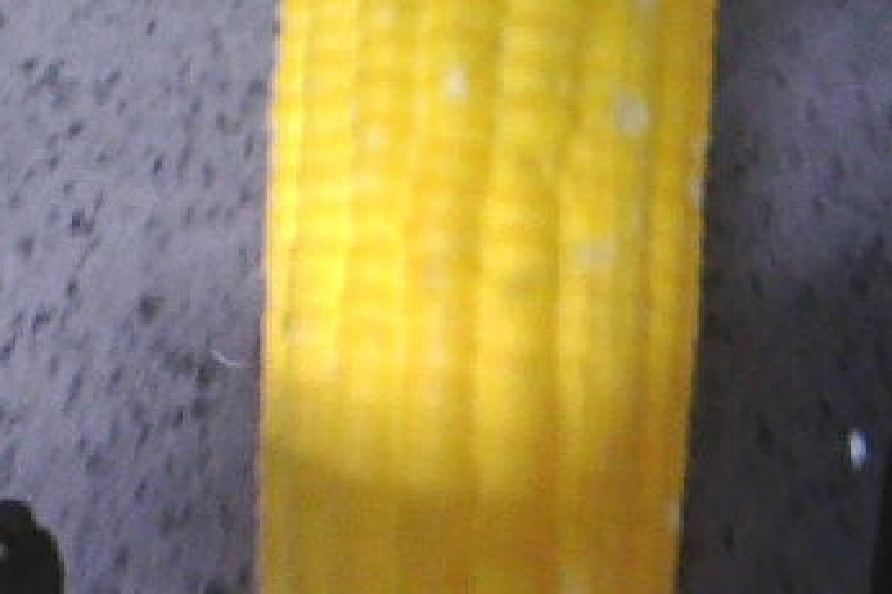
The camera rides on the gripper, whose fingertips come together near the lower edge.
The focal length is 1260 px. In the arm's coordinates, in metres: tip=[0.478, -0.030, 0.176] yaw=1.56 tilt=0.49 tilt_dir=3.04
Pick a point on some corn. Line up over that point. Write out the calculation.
Corn: at (489, 219)
Going straight down, the gripper lands at: (481, 571)
Gap right in the picture ≈ 0.002 m
Gap up in the picture ≈ 0.035 m
Picture right, in the arm's axes = (cos(yaw), sin(yaw)) = (cos(1.56), sin(1.56)) = (0.011, 1.000)
Picture up, in the arm's axes = (-sin(yaw), cos(yaw)) = (-1.000, 0.011)
Move = gap right · picture right + gap up · picture up = 0.002 · (0.011, 1.000) + 0.035 · (-1.000, 0.011) = (-0.035, 0.002) m
New position = tip + move = (0.478, -0.030) + (-0.035, 0.002) = (0.443, -0.028) m
Length of the move = √((-0.035)² + 0.002²) = 0.035 m
Lined up before moving (within 0.02 m)? 0.035 ≥ 0.02, so no
